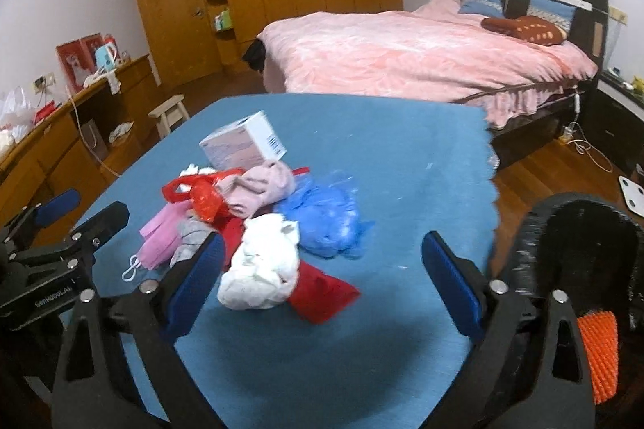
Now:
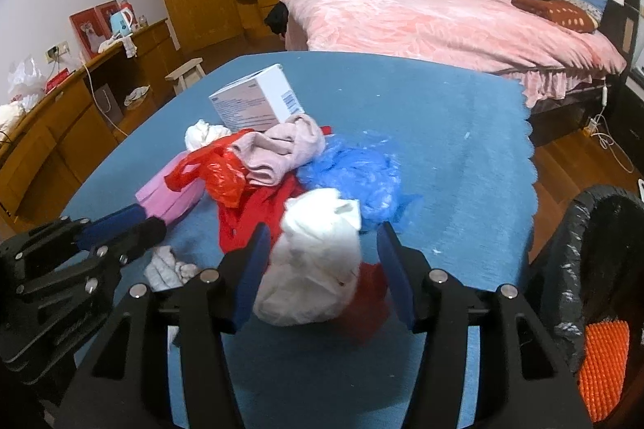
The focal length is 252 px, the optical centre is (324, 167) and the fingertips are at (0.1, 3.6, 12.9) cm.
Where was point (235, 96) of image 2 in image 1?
[225, 142]
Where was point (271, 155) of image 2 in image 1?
[246, 194]
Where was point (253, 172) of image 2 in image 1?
[231, 208]
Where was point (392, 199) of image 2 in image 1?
[350, 230]
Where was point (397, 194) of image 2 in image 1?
[355, 225]
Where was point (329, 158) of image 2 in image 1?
[298, 198]
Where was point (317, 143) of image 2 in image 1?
[286, 186]
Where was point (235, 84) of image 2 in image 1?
[225, 130]
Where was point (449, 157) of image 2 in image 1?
[412, 187]
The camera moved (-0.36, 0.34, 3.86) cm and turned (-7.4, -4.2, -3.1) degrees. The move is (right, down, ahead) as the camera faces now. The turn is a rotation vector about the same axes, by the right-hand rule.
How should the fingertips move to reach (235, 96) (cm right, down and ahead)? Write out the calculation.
Match in image 1: (225, 142)
Lens distortion: too large to triangulate
Depth ≈ 23.2 cm
Right of the camera ≈ -8.8 cm
Down from the camera ≈ -7.0 cm
From the fingertips = (right, down, depth) - fingertips = (-8.8, -7.0, 23.2) - (0.1, 3.6, 12.9) = (-8.9, -10.6, 10.3) cm
If I closed now, would that point be between the fingertips? no
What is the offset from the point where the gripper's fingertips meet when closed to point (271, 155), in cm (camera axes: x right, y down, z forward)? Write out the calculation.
Match in image 1: (246, 194)
Lens distortion: small
Corrected for the turn = (246, 194) rotated by (7.4, 4.2, 3.1) degrees = (266, 157)
Parallax in x = 266 - 271 = -5 px, too small to triangulate
Depth ≈ 17.1 cm
Right of the camera = (x - centre x) · depth / focal length = (271 - 324) · 17.1 / 252 = -3.6 cm
Down from the camera = (y - centre y) · depth / focal length = (155 - 167) · 17.1 / 252 = -0.8 cm
From the fingertips = (right, down, depth) - fingertips = (-3.6, -0.8, 17.1) - (0.1, 3.6, 12.9) = (-3.7, -4.4, 4.2) cm
If I closed now, would that point be between the fingertips? no
